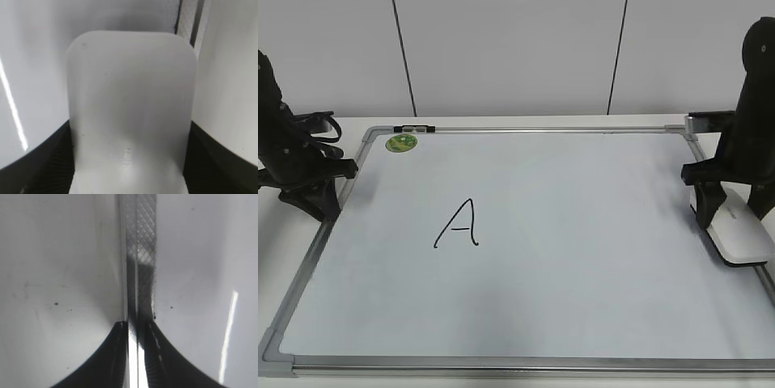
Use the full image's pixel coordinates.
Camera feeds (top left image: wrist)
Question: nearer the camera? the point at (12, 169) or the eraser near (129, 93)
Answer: the point at (12, 169)

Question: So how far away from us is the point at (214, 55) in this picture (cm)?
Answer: approximately 15.3 centimetres

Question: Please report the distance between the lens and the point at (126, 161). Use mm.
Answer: approximately 108 millimetres

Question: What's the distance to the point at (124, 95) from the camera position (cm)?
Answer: approximately 9.9 centimetres

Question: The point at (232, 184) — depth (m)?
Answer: approximately 0.060 metres

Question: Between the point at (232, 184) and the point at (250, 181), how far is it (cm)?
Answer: approximately 0.6 centimetres

